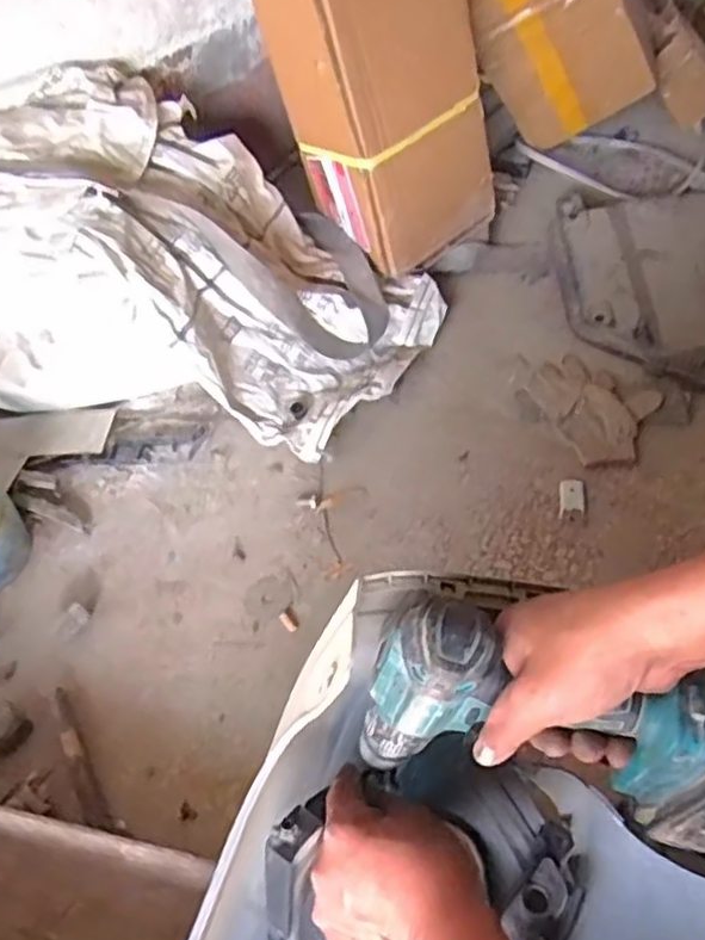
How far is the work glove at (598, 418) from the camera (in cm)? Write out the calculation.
Edge pixels: (520, 359), (656, 413)
True size ≈ 20.7 cm
Apparent size = √((656 − 520)² + (413 − 359)²) = 146 px
Focal length ≈ 770 px
Depth = focal length × true size ÷ apparent size = 770 × 20.7 ÷ 146 = 109.2 cm
